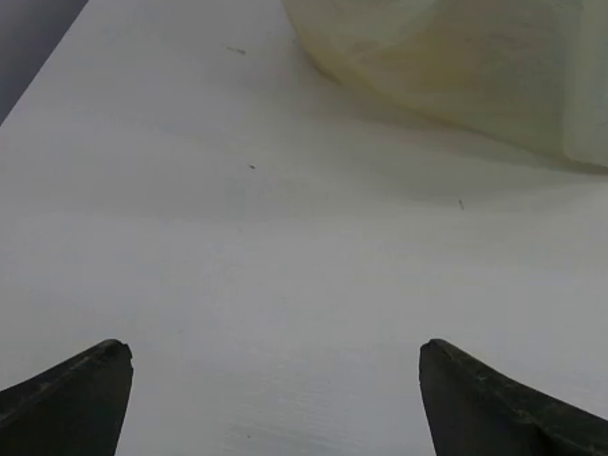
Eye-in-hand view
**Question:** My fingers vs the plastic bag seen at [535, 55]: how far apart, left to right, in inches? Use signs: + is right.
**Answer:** 4.7

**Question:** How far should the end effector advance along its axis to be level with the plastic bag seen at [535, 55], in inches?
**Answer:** 6.2

